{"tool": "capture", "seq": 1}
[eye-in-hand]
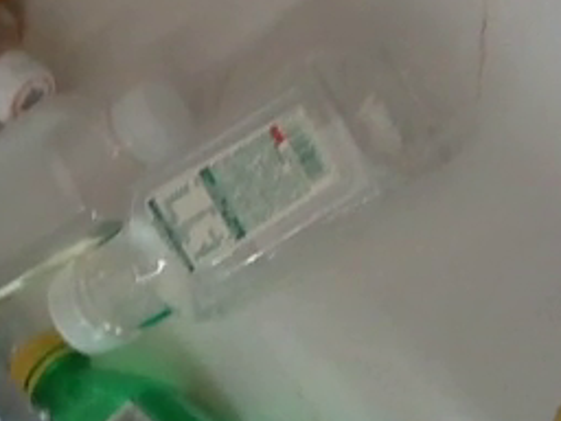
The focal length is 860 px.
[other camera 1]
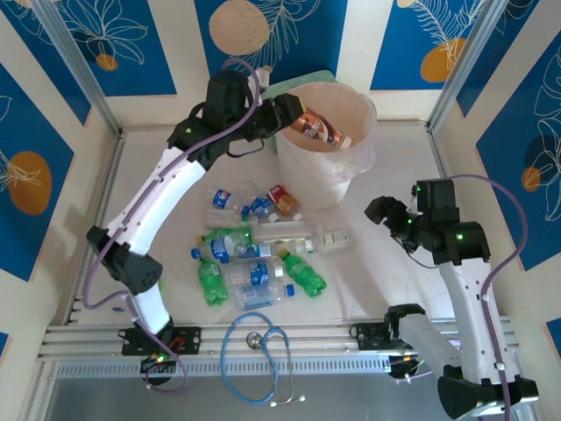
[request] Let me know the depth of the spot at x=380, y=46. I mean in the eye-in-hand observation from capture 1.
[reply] 31.8 cm.
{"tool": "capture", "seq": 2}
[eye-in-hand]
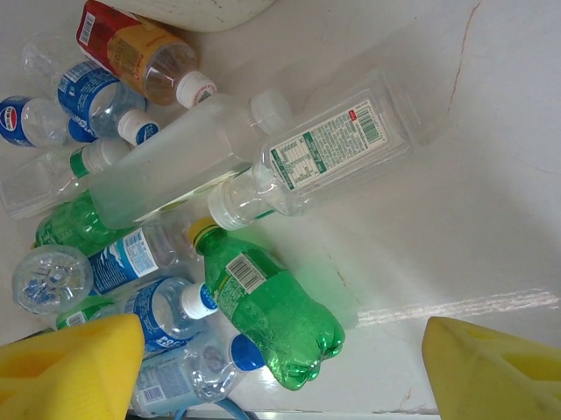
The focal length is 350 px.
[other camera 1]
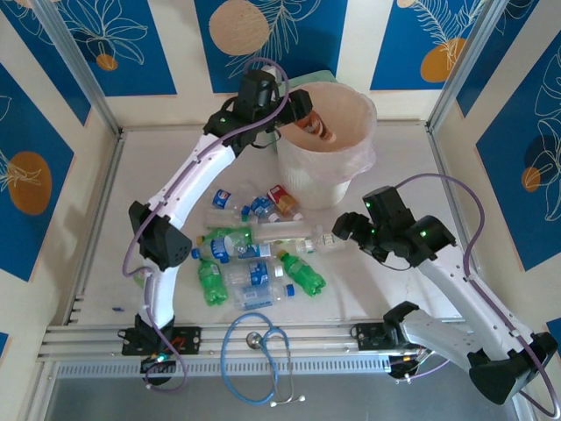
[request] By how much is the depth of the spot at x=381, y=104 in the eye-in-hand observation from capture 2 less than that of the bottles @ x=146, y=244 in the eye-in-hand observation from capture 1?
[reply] 12.3 cm.
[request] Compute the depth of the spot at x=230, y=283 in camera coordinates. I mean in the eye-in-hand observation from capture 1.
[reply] 30.3 cm.
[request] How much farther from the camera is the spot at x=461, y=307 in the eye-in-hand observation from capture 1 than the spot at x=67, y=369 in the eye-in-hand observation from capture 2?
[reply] 25.4 cm.
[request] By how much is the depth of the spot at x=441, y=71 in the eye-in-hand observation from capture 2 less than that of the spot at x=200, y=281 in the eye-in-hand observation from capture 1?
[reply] 7.6 cm.
